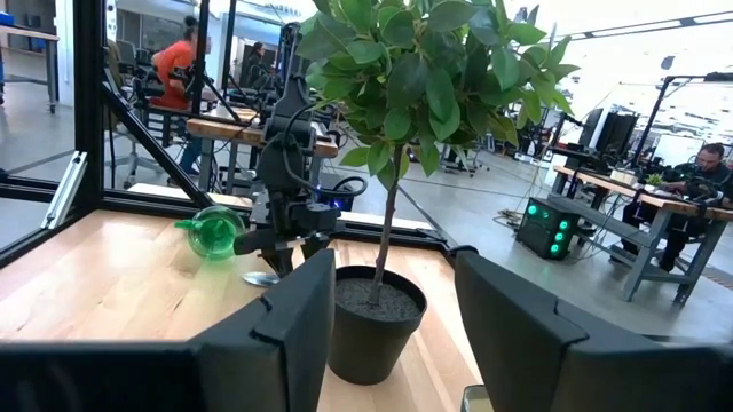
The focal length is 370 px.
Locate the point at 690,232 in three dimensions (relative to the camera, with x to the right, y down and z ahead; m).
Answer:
(2.658, 0.241, 3.009)

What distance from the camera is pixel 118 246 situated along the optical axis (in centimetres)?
57.9

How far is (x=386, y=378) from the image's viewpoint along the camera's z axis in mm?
424

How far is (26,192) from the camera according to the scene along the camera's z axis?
0.659 metres

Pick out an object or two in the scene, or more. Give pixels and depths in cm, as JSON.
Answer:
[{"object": "wooden bench", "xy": [103, 285], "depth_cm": 48.0}, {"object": "green spray bottle", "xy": [212, 232], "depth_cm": 60.1}, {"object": "leafy potted plant", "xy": [389, 149], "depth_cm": 29.8}, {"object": "silver trowel blade", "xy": [260, 278], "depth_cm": 56.9}]

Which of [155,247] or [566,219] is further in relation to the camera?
[566,219]

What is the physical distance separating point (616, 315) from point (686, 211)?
0.938m

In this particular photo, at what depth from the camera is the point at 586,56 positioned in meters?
4.820

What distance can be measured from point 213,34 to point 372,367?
214.7cm

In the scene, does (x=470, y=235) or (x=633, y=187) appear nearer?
(x=633, y=187)

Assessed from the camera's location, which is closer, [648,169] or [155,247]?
[155,247]

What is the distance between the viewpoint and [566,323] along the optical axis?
0.065 m

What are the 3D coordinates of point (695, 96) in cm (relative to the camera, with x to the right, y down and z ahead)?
(326.6, -105.4, 363.5)

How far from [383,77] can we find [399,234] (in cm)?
60.7

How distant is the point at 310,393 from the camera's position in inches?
3.08

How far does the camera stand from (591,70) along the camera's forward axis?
4.732 metres

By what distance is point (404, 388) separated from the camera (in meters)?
0.415

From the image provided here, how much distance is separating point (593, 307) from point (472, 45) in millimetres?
2982
